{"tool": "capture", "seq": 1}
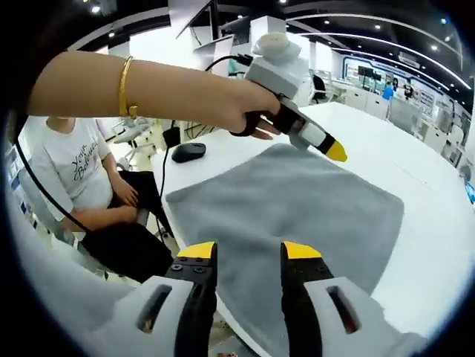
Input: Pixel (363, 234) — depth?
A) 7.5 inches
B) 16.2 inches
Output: A) 7.5 inches
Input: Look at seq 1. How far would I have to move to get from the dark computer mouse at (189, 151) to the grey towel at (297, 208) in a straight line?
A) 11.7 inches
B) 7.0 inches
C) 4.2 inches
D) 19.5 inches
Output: A) 11.7 inches
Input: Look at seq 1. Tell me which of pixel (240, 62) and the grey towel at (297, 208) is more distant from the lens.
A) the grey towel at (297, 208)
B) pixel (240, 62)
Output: A) the grey towel at (297, 208)
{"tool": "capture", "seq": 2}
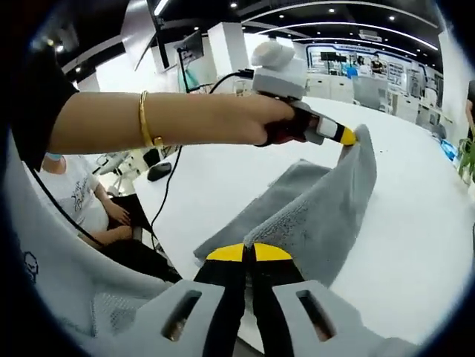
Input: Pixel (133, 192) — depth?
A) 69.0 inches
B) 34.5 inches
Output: A) 69.0 inches
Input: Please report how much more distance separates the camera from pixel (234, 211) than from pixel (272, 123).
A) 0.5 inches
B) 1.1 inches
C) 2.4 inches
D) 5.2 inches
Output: D) 5.2 inches
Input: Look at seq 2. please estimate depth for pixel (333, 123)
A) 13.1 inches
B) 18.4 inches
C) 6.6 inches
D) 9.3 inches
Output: C) 6.6 inches
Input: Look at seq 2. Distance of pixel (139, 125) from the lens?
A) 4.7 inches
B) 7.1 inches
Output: A) 4.7 inches
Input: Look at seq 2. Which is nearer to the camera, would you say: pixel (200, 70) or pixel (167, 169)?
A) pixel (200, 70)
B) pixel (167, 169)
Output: B) pixel (167, 169)
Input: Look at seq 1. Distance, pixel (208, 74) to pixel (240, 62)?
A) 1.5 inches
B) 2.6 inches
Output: B) 2.6 inches
